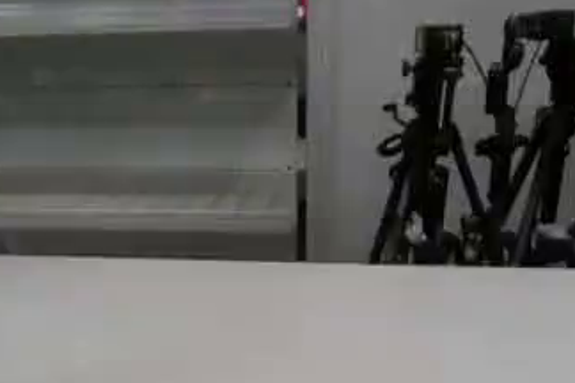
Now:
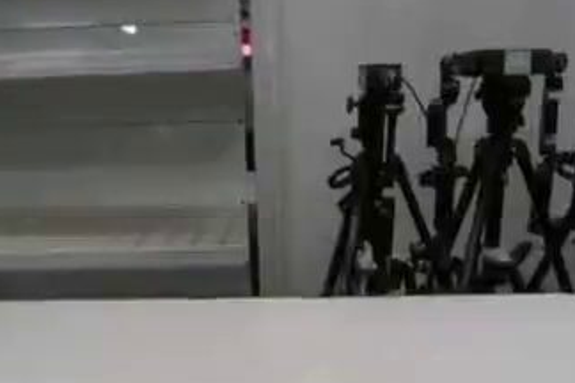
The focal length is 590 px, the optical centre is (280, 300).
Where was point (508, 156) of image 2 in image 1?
[571, 127]
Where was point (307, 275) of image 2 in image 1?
[354, 244]
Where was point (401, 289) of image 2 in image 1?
[450, 263]
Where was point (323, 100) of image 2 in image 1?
[377, 64]
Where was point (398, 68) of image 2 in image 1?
[459, 29]
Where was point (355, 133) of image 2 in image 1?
[410, 99]
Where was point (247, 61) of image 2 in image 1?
[302, 23]
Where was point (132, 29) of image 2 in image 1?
out of view
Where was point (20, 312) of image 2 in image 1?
[67, 270]
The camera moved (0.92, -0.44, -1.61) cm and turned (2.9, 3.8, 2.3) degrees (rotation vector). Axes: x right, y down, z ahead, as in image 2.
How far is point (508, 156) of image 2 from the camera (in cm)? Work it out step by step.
Same point in image 1: (571, 127)
Lens distortion: small
With the camera's turn undone = (571, 127) rotated by (-2.9, -3.8, -2.3) degrees = (514, 153)
Disparity in x = 514 - 508 = 6 px, too small to triangulate
Depth ≈ 122.0 cm
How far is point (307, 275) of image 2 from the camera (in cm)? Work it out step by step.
Same point in image 1: (354, 244)
Lens distortion: small
With the camera's turn undone = (354, 244) rotated by (-2.9, -3.8, -2.3) degrees = (313, 272)
Disparity in x = 313 - 307 = 6 px, too small to triangulate
Depth ≈ 164.1 cm
